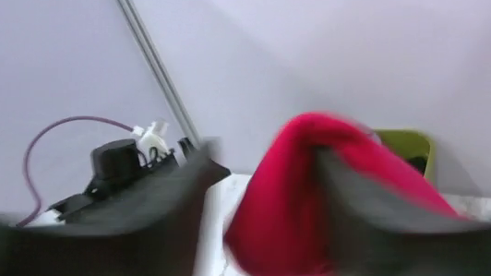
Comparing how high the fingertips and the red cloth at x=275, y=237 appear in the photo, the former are higher.
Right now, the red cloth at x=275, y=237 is 0.04 metres from the gripper tips.
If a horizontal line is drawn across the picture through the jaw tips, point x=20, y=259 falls below it.
